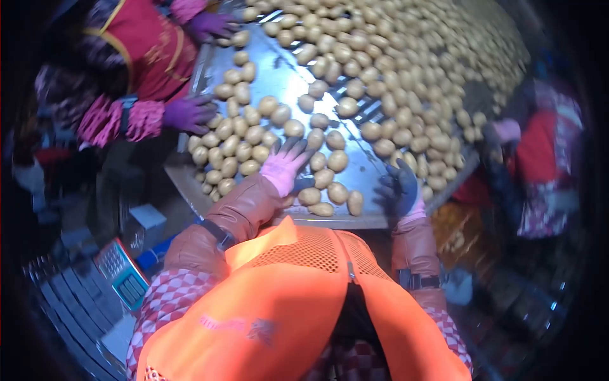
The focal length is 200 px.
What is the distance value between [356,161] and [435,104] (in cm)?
32.3

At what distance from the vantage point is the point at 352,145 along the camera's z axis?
0.53m

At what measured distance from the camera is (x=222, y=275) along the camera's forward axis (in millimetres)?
265

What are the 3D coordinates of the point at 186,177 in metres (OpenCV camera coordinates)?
(-0.480, -0.027, 0.745)

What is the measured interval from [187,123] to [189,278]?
0.42 metres

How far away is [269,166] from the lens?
47.1 cm

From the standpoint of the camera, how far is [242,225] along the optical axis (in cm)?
35.7

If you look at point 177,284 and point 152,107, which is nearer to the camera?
point 177,284

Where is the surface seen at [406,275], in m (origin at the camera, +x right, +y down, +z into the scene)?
(0.218, 0.183, 0.317)

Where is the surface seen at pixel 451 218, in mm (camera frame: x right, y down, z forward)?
(805, 179, 775)

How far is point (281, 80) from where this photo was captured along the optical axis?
0.52m

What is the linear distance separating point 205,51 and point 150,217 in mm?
1369

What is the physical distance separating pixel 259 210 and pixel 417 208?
0.34 m

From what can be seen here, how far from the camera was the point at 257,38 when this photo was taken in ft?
1.63

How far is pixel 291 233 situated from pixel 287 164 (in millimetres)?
199

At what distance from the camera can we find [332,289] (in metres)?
0.20

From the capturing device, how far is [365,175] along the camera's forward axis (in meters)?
0.54

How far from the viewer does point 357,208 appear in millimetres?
522

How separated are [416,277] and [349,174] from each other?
33.2 centimetres
